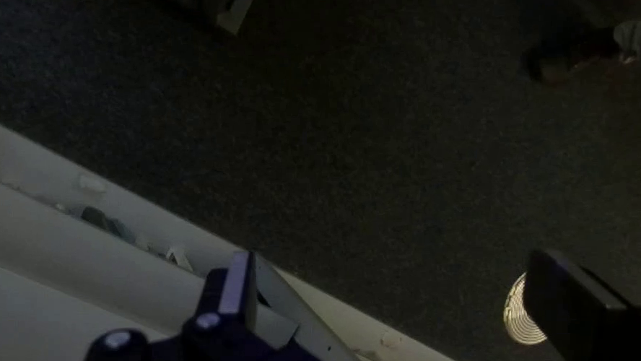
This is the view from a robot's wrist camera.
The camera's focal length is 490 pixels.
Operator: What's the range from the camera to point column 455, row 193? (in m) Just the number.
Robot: 1.66
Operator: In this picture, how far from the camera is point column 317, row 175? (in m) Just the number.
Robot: 1.46
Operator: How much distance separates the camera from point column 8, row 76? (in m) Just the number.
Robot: 1.13
